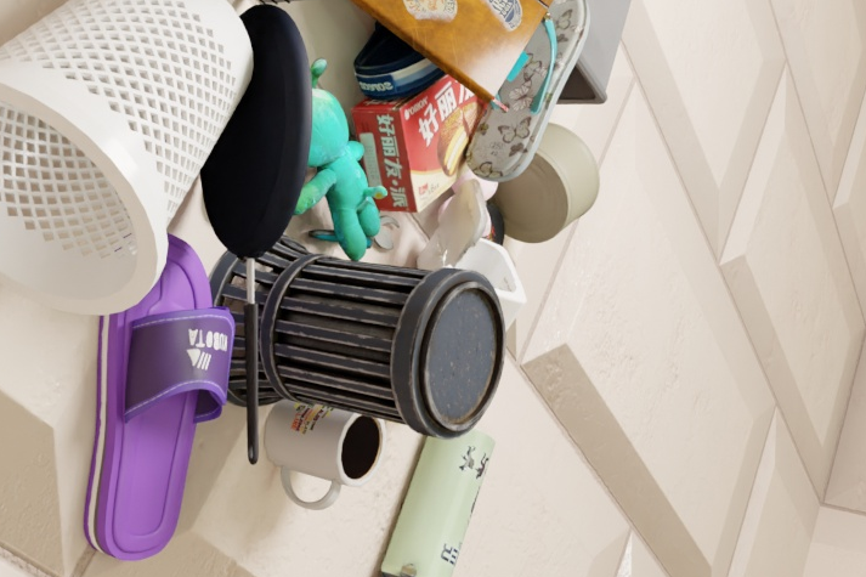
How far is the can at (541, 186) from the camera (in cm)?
130.6
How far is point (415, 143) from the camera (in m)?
1.151
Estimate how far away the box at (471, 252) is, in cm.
117.5
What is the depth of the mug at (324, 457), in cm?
105.1
